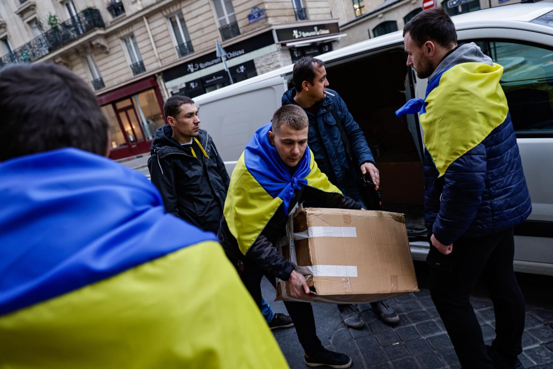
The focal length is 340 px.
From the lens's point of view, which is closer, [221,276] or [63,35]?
[221,276]

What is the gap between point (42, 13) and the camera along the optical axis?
66.9ft

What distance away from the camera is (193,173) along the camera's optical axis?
2.83 metres

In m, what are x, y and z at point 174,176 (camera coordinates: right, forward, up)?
(-0.84, 2.75, 0.07)

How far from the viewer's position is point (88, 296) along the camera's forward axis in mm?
606

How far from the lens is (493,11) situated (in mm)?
2744

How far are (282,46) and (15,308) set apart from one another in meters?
15.3

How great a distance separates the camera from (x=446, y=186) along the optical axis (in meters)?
1.61

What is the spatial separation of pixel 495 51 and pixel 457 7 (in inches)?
588

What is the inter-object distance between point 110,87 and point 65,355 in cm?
2166

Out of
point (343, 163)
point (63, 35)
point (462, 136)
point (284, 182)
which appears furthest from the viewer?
point (63, 35)

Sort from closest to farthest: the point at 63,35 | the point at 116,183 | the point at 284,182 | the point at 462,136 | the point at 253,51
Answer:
1. the point at 116,183
2. the point at 462,136
3. the point at 284,182
4. the point at 253,51
5. the point at 63,35

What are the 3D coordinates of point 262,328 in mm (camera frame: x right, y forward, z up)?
(-34, 805, -344)

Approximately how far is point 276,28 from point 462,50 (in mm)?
13910

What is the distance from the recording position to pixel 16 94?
68 centimetres

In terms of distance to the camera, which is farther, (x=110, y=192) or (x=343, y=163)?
(x=343, y=163)

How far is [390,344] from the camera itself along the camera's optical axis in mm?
2455

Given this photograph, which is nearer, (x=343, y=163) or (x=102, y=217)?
(x=102, y=217)

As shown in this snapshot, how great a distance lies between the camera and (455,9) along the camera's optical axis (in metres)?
14.5

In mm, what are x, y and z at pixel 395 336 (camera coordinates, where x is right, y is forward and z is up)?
(892, 2525, -1140)

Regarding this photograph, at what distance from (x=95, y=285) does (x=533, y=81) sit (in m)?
2.86

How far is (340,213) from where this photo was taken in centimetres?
194

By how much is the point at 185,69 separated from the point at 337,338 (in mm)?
16595
